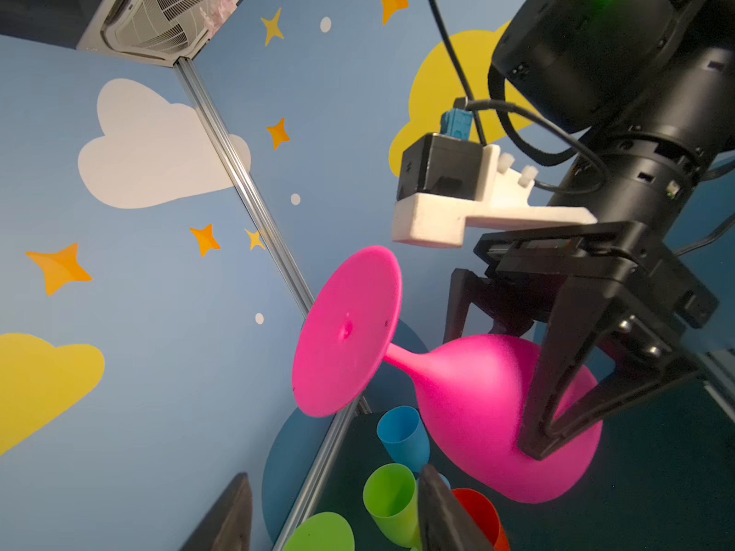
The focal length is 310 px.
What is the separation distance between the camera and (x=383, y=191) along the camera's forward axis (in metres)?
0.691

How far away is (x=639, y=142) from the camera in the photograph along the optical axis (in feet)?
0.568

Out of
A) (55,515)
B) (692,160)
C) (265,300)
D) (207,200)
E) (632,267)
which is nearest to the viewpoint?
(632,267)

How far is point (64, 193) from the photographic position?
40.8 cm

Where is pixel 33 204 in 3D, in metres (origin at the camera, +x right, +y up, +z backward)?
(-0.443, 0.090, -0.372)

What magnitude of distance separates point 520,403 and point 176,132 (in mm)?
737

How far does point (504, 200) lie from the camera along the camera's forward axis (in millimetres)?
151

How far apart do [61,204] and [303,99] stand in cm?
46.3

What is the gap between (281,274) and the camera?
2.597 ft

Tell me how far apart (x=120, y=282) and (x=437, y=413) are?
0.503 m

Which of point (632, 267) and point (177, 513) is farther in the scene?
point (177, 513)

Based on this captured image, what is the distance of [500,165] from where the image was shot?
0.486 ft

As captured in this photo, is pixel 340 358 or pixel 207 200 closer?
pixel 340 358

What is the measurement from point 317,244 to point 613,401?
68.6cm

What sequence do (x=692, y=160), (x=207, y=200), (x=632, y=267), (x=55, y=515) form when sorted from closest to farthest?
(x=632, y=267) → (x=692, y=160) → (x=55, y=515) → (x=207, y=200)

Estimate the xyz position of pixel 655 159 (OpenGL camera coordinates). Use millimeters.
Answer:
(133, 49, -168)

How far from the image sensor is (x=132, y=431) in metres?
0.390

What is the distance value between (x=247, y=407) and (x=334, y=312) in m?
0.527

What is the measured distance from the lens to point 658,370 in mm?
133

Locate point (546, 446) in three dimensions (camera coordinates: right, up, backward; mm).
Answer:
(83, -75, -149)

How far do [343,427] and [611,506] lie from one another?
1.654 feet

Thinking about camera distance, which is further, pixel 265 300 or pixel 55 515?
pixel 265 300

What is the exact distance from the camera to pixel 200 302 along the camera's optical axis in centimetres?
55.0
